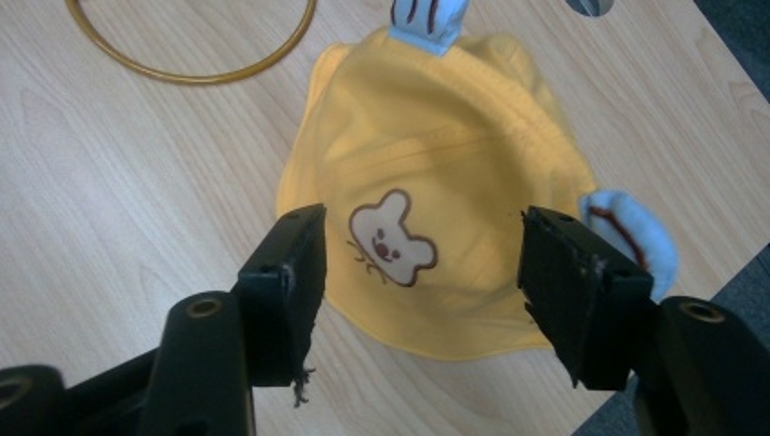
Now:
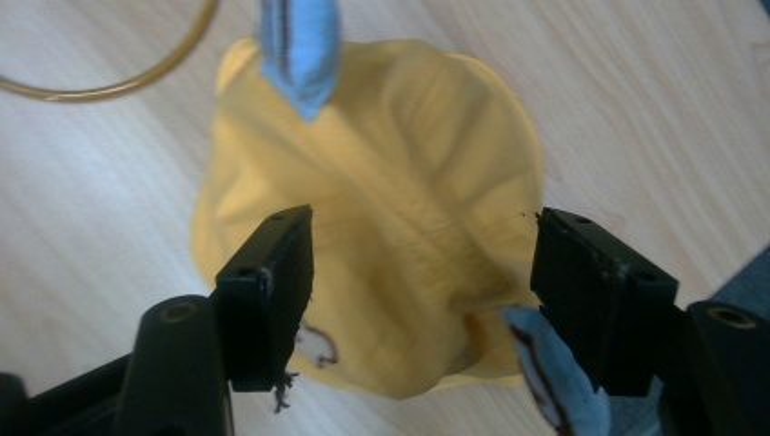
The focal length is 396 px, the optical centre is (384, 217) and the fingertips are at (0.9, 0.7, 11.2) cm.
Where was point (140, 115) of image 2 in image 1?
[242, 100]
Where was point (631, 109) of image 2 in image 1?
[639, 126]
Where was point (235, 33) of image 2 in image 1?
[321, 43]
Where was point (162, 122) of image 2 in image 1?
[259, 107]
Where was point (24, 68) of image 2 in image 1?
[153, 57]
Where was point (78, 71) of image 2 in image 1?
[196, 62]
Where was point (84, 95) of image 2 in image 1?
[198, 80]
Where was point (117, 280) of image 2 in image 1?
[205, 234]
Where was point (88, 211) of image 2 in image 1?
[187, 174]
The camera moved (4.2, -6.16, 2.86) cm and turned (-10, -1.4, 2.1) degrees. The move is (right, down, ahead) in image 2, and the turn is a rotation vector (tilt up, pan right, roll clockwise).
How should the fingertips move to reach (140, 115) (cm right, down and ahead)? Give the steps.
Match in image 1: (242, 100)
Lens distortion: small
Without the rotation = (242, 100) rotated by (10, 1.4, -2.1) degrees = (238, 27)
Disparity in x = 238 - 140 = 98 px
Pixels from centre = 238 - 384 = -146 px
Depth = (focal length * move right - pixels from centre * move ahead) / disparity = (396 * 4.2 - (-146) * 2.86) / 98 = (1663.2 - (-417.56)) / 98 = 2080.76 / 98 = 21.2 cm
Right of the camera = (x - centre x) * depth / focal length = (140 - 384) * 21.2 / 396 = -13.1 cm
Down from the camera = (y - centre y) * depth / focal length = (115 - 217) * 21.2 / 396 = -5.5 cm
Offset = (right, down, depth) - fingertips = (-13.1, -5.5, 21.2) - (0.9, 0.7, 11.2) = (-14.0, -6.2, 10.0) cm
If I closed now, would that point be between the fingertips? no
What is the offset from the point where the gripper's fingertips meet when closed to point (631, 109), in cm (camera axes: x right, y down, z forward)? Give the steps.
Match in image 1: (639, 126)
Lens distortion: small
Without the rotation = (639, 126) rotated by (10, 1.4, -2.1) degrees = (664, 37)
Disparity in y = 37 - 109 = -72 px
Pixels from centre = 37 - 217 = -180 px
Depth = (focal length * move down - pixels from centre * move ahead) / disparity = (396 * (-6.16) - (-180) * 2.86) / (-72) = (-2439.36 - (-514.8)) / (-72) = -1924.56 / (-72) = 26.7 cm
Right of the camera = (x - centre x) * depth / focal length = (631 - 384) * 26.7 / 396 = 16.7 cm
Down from the camera = (y - centre y) * depth / focal length = (109 - 217) * 26.7 / 396 = -7.3 cm
Offset = (right, down, depth) - fingertips = (16.7, -7.3, 26.7) - (0.9, 0.7, 11.2) = (15.8, -8.0, 15.5) cm
If I closed now, would that point be between the fingertips? no
